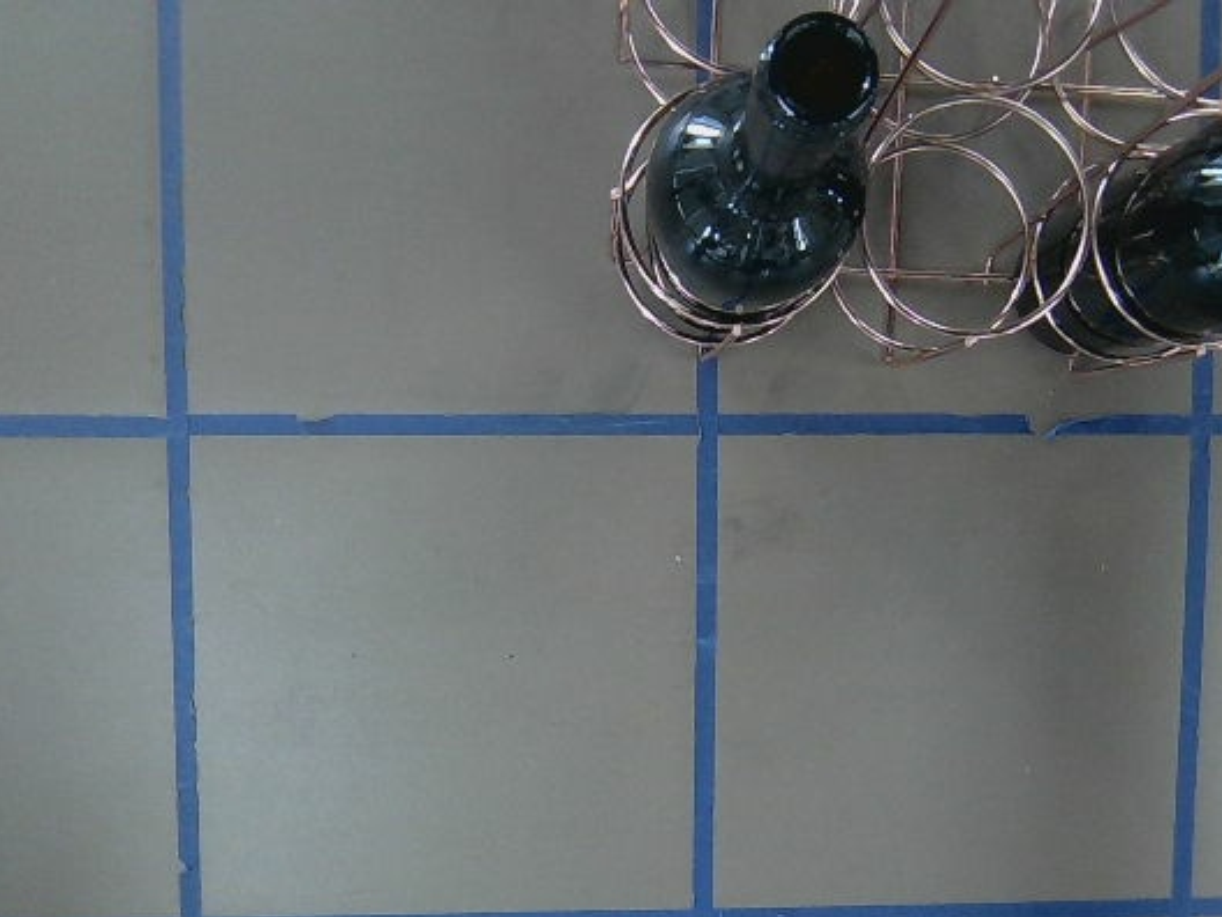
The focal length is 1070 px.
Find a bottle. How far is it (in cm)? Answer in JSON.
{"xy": [757, 167], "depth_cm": 29.2}
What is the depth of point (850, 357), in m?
0.501
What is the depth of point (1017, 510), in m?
0.510
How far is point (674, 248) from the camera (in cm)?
34.2
